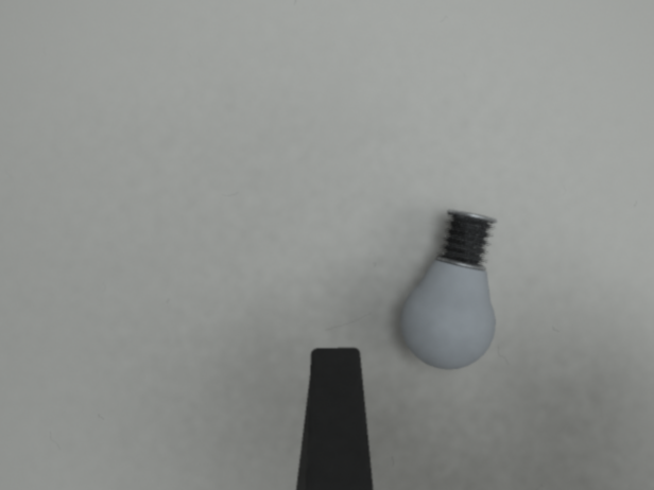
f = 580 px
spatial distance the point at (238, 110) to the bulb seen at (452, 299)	10 centimetres
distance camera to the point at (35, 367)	22 centimetres
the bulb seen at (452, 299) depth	18 centimetres
